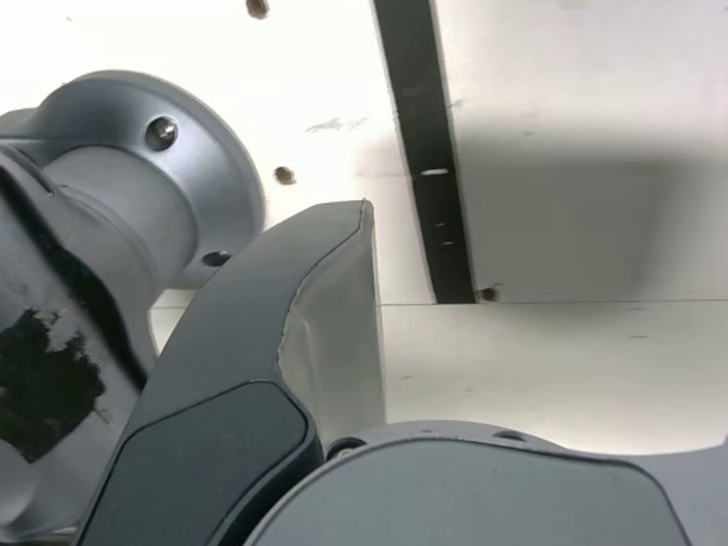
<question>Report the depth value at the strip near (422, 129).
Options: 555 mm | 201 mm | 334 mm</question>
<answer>201 mm</answer>
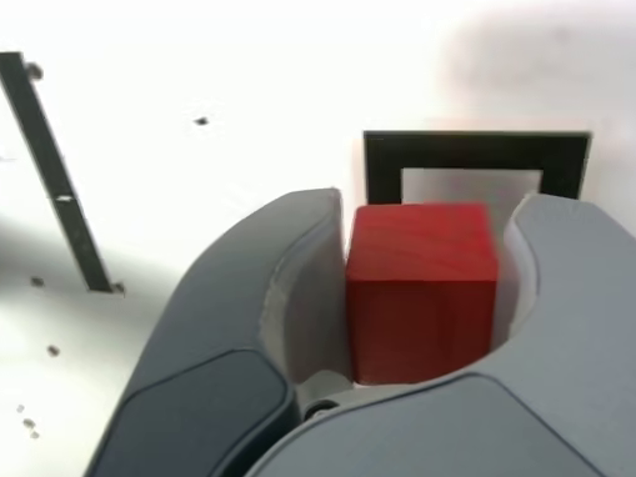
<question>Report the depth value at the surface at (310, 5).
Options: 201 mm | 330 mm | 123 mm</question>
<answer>201 mm</answer>
